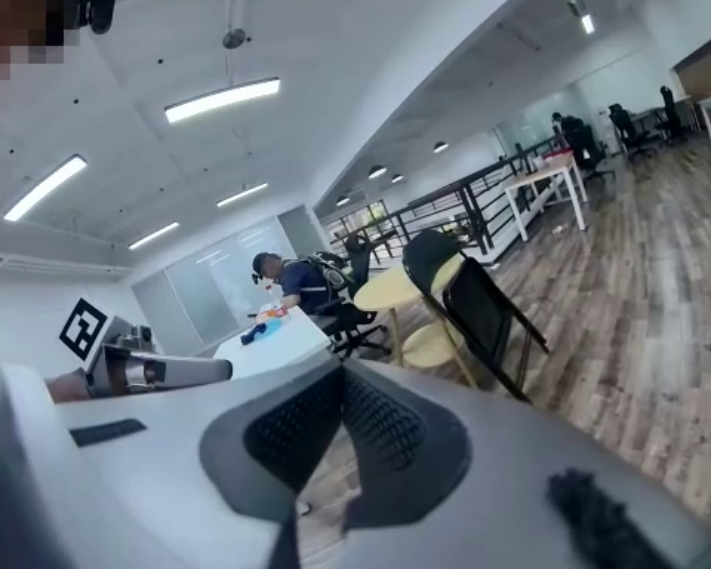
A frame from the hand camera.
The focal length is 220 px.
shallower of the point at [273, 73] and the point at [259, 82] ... The point at [259, 82].
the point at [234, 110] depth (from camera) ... 2.58 m.
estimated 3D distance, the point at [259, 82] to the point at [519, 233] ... 3.55 m.
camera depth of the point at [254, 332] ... 1.16 m.
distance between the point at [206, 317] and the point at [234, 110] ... 4.74 m.
